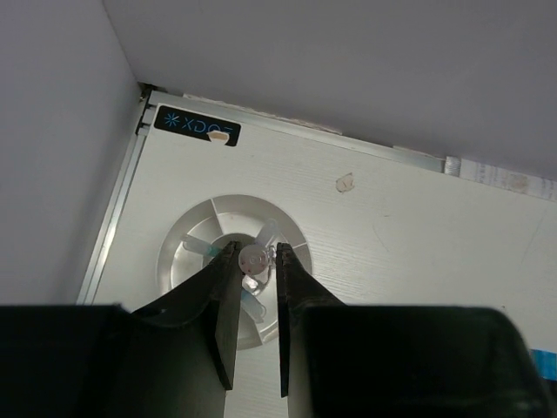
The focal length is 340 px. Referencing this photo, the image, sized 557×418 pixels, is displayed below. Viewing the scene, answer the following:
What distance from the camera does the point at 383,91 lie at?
15.51 inches

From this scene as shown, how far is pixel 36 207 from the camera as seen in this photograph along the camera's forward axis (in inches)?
12.21

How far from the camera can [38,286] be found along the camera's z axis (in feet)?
1.116

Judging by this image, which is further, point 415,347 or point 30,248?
point 30,248

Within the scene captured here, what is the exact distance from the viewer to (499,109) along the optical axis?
383 mm

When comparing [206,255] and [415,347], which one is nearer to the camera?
[415,347]

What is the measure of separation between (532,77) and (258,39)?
0.273m

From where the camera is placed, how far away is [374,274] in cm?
43.5

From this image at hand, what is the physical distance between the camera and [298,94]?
43.2cm

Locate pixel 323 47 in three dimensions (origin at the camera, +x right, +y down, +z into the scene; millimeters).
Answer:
(52, -168, 346)

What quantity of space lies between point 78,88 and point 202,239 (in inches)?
7.63

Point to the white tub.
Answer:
(186, 252)

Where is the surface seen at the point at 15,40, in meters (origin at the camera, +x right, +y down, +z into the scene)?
(-0.185, -0.124, 0.244)

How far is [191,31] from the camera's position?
362mm

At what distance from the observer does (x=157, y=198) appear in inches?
16.65

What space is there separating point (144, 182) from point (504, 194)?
0.496 metres

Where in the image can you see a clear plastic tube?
(254, 259)

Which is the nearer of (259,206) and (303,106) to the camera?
(259,206)

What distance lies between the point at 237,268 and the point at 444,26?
0.305 m
